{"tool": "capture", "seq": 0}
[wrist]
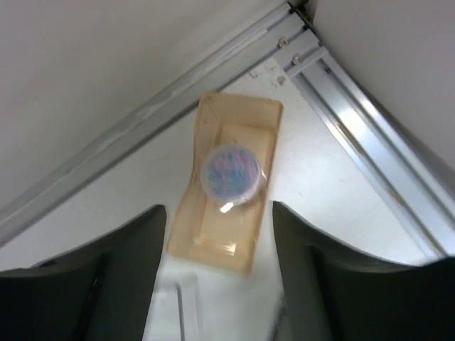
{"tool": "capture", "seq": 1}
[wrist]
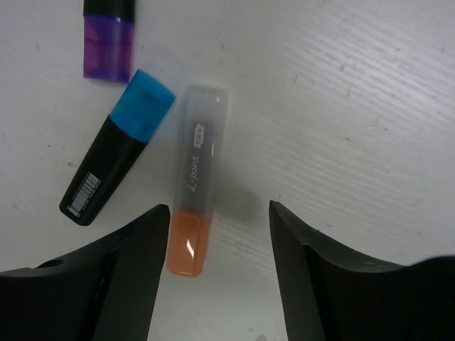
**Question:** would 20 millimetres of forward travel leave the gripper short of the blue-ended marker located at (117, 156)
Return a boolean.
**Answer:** true

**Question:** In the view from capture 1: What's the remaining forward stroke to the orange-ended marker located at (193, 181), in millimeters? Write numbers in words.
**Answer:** nineteen millimetres

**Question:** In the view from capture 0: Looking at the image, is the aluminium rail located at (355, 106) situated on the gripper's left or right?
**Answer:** right

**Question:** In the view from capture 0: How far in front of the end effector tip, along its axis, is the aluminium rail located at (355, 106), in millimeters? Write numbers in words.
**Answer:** one hundred ninety millimetres

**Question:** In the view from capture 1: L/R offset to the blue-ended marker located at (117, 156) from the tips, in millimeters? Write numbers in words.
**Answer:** fifty-nine millimetres left

